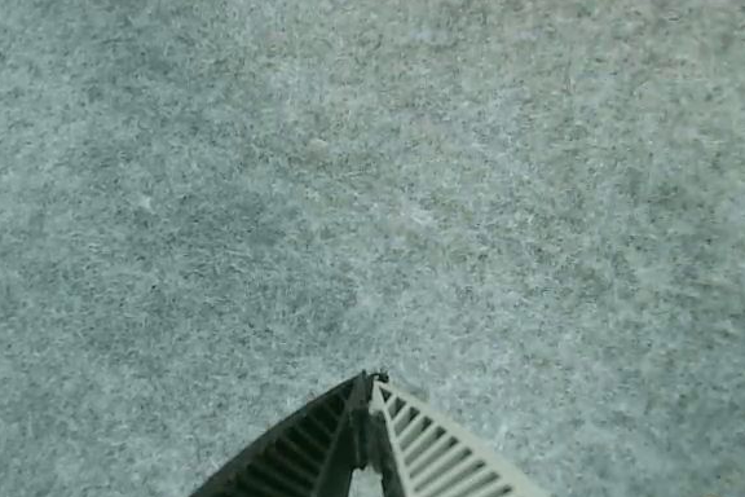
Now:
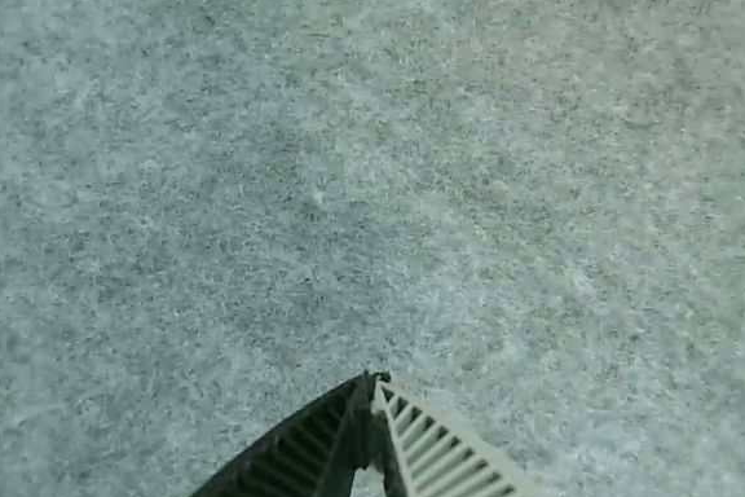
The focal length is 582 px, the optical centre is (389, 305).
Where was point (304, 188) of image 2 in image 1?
[131, 197]
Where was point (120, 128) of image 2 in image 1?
out of view
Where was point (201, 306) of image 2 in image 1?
[58, 340]
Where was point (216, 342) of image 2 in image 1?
[81, 371]
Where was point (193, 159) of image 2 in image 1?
[17, 199]
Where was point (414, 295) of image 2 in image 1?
[262, 273]
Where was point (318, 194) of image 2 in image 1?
[147, 200]
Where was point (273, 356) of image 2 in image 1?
[139, 369]
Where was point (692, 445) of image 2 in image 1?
[558, 344]
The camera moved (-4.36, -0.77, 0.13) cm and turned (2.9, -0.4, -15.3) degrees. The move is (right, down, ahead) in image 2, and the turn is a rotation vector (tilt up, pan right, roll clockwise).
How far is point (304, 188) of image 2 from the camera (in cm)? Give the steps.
Same point in image 1: (131, 197)
Lens distortion: small
Corrected for the turn = (131, 197) rotated by (-2.9, 0.4, 15.3) degrees = (172, 165)
Parallax in x = 172 - 304 = -132 px
Pixels from centre = 172 - 389 = -217 px
Depth = (focal length * move right - pixels from centre * move ahead) / parallax = (582 * (-4.36) - (-217) * 0.13) / (-132) = (-2537.52 - (-28.21)) / (-132) = -2509.31 / (-132) = 19.0 cm
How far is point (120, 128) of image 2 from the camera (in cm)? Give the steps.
Same point in image 1: out of view, so can't triangulate
Estimated depth: about 19.7 cm
